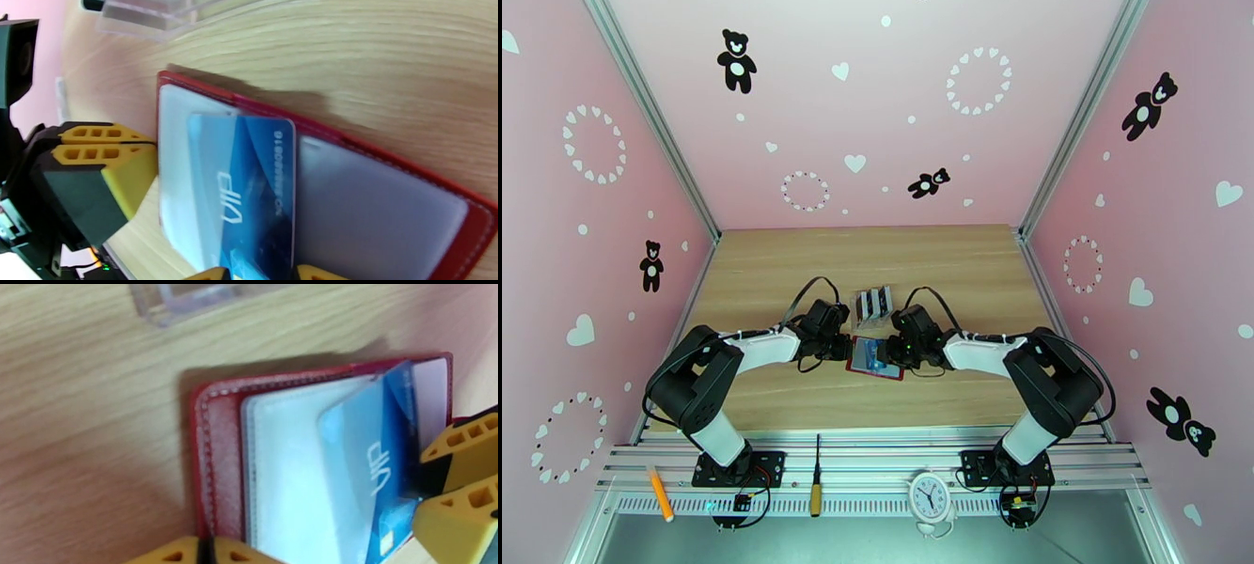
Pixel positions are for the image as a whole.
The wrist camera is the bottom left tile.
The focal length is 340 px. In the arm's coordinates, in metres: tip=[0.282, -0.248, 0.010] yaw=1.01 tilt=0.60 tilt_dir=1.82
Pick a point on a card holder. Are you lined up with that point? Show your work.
Card holder: at (217, 452)
Where the gripper would land if it went straight down: (202, 541)
Gap right in the picture ≈ 0.003 m
Gap up in the picture ≈ 0.029 m
Picture right, in the arm's axes = (cos(yaw), sin(yaw)) = (cos(1.01), sin(1.01)) = (0.532, 0.847)
Picture up, in the arm's axes = (-sin(yaw), cos(yaw)) = (-0.847, 0.532)
Move = gap right × picture right + gap up × picture up = 0.003 × (0.532, 0.847) + 0.029 × (-0.847, 0.532) = (-0.023, 0.018) m
Target = tip + move = (0.282, -0.248) + (-0.023, 0.018) = (0.259, -0.230) m
Distance to move = √((-0.023)² + 0.018²) = 0.029 m
Lined up (within 0.02 m)? 0.029 ≥ 0.02, so no
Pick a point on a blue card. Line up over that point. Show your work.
Blue card: at (366, 476)
Where the gripper would land if it went straight down: (202, 541)
Gap right in the picture ≈ 0.060 m
Gap up in the picture ≈ 0.013 m
Picture right, in the arm's axes = (cos(yaw), sin(yaw)) = (cos(1.01), sin(1.01)) = (0.532, 0.847)
Picture up, in the arm's axes = (-sin(yaw), cos(yaw)) = (-0.847, 0.532)
Move = gap right × picture right + gap up × picture up = 0.060 × (0.532, 0.847) + 0.013 × (-0.847, 0.532) = (0.021, 0.058) m
Target = tip + move = (0.282, -0.248) + (0.021, 0.058) = (0.303, -0.190) m
Distance to move = √(0.021² + 0.058²) = 0.062 m
Lined up to begin with (within 0.02 m)? 0.062 ≥ 0.02, so no
